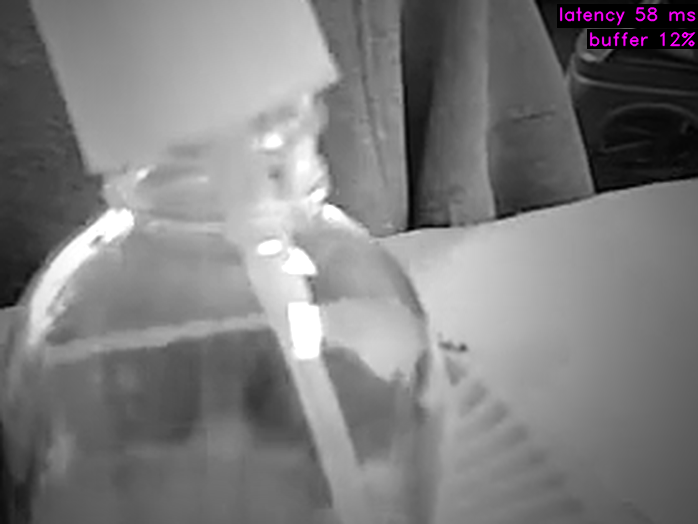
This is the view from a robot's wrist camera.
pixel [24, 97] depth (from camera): 477 mm.
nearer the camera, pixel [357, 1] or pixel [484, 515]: Pixel [484, 515].
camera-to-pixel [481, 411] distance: 114 mm.
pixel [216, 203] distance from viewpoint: 99 mm.
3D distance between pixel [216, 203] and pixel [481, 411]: 34 mm.
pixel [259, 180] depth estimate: 99 mm.
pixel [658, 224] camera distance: 564 mm.
